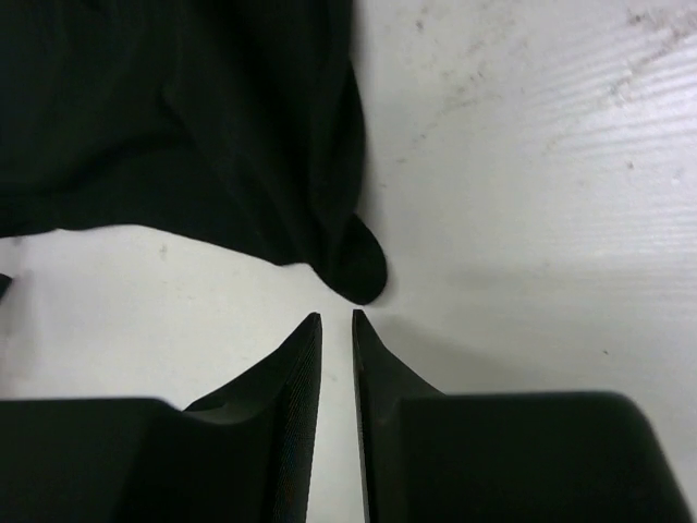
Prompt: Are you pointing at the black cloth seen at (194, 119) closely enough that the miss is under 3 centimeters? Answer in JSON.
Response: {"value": false}

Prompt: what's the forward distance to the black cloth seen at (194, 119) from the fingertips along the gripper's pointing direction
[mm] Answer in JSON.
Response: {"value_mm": 97}

